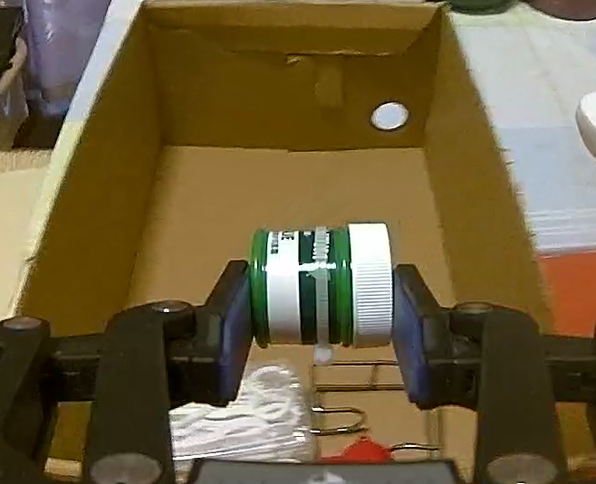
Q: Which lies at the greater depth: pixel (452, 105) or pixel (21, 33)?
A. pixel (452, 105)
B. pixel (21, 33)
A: B
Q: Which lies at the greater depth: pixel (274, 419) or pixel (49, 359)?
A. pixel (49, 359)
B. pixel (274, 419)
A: B
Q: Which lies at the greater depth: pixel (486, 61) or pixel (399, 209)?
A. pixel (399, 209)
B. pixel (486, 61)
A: B
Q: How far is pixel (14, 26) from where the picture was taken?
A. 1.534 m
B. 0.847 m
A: A
